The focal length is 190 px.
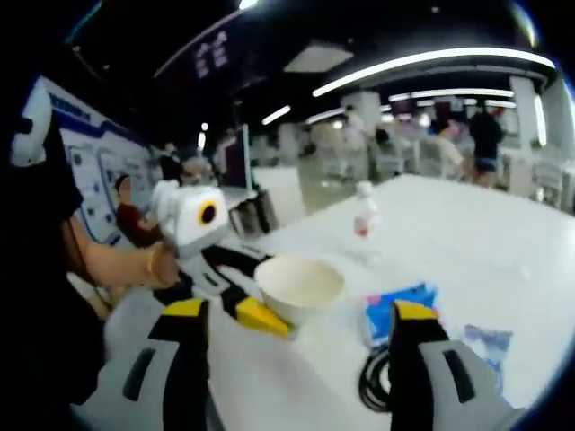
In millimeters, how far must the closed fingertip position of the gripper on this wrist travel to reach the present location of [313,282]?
36

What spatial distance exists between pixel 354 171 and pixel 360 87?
2.973m

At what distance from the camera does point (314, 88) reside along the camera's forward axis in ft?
13.167

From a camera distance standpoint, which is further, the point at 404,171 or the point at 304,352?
the point at 404,171

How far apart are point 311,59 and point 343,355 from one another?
3.402 metres

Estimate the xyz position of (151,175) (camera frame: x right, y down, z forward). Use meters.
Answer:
(-2.902, -0.874, 2.968)

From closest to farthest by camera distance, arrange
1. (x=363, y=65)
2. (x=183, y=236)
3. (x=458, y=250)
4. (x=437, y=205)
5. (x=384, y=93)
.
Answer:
(x=183, y=236) → (x=458, y=250) → (x=437, y=205) → (x=363, y=65) → (x=384, y=93)

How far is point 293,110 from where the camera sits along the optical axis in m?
4.783

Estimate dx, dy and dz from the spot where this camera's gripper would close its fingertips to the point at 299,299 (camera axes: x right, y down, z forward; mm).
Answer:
(-8, 9, 17)

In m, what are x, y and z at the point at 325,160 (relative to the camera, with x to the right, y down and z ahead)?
(0.512, -1.002, 3.133)

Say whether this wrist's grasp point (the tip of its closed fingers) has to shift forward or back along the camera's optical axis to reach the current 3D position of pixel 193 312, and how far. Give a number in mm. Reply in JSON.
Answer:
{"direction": "back", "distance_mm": 44}

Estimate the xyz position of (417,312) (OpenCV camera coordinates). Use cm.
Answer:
(6.7, 5.1, 8.1)

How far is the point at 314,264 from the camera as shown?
0.589 ft

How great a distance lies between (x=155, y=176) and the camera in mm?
3135

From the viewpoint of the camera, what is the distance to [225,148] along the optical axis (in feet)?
2.440

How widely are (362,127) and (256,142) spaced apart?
309.8cm

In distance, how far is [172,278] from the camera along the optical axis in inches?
8.02

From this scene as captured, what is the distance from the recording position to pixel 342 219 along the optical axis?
2.138 feet

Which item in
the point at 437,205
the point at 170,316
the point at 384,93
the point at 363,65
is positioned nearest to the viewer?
the point at 170,316

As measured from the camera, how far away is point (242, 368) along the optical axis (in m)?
0.228

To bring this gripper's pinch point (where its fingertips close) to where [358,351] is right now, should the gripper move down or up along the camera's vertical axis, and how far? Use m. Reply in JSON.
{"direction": "down", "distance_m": 0.142}

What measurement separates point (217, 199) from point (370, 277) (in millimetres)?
328

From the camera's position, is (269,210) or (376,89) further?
(376,89)

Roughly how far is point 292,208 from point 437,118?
2.729 meters

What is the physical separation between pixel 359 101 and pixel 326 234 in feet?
16.751

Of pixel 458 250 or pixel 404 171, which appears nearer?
pixel 458 250

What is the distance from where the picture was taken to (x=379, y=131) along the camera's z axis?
239.9 cm
